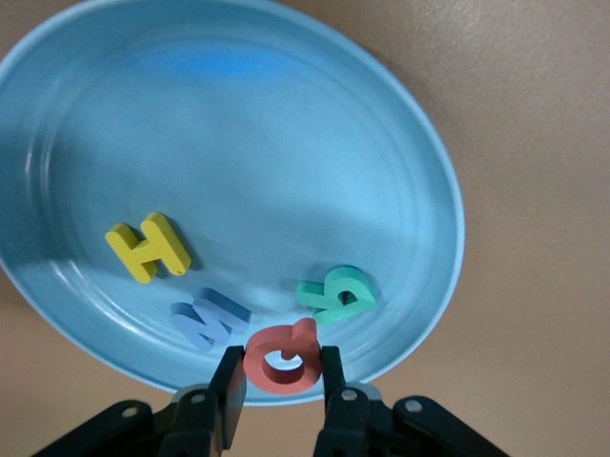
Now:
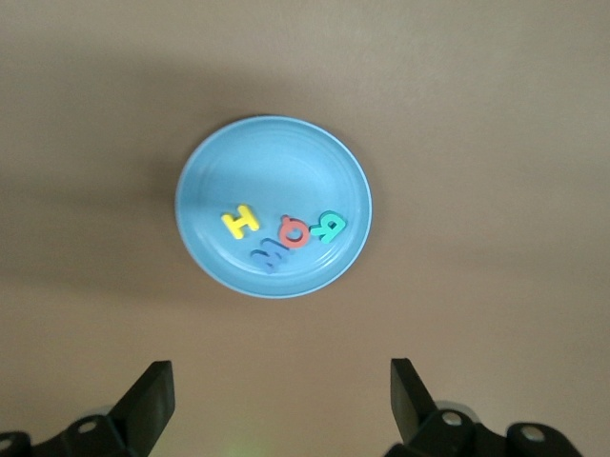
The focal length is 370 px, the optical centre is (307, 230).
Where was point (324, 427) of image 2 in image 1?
out of view
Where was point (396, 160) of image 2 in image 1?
[540, 186]
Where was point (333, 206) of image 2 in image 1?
[360, 256]
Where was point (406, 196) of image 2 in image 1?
[527, 266]
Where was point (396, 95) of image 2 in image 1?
out of view
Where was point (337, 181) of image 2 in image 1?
[386, 207]
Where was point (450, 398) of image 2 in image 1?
out of view
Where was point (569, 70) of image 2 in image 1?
out of view
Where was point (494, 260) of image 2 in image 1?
out of view
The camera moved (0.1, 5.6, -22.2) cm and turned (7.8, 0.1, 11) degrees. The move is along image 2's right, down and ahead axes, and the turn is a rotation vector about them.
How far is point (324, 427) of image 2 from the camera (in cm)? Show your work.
Same point in image 1: out of view, so can't triangulate
Depth: about 53.0 cm
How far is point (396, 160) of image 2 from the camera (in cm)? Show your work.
Same point in image 1: (540, 186)
Lens distortion: small
Corrected for the turn = (540, 186) rotated by (-7.8, -0.1, -11) degrees = (528, 193)
Shift in x = 528 - 396 = 132 px
Pixels from centre = 528 - 307 = 221 px
Depth = (focal length * move right - pixels from centre * move ahead) / shift = (370 * 0.1 - 221 * (-22.2)) / 132 = (37 - (-4906.2)) / 132 = 4943.2 / 132 = 37.4 cm
